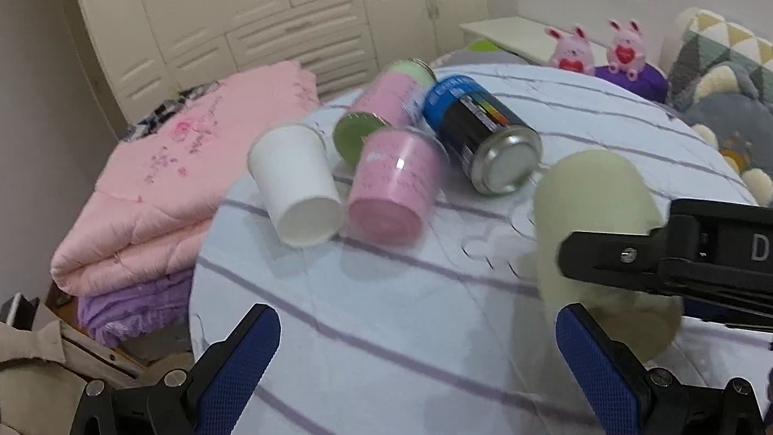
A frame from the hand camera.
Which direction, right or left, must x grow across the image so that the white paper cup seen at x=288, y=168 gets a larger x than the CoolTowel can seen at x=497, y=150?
left

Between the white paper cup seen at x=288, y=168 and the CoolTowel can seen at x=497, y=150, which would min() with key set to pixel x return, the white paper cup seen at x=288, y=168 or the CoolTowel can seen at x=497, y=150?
the white paper cup

